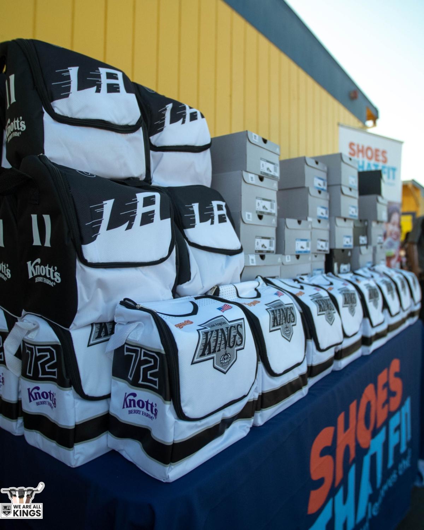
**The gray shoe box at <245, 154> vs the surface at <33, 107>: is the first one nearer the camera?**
no

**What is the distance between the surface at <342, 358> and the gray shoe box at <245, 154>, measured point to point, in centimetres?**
Just about 68 cm.

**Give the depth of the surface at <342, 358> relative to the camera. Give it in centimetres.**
Maybe 144 cm.

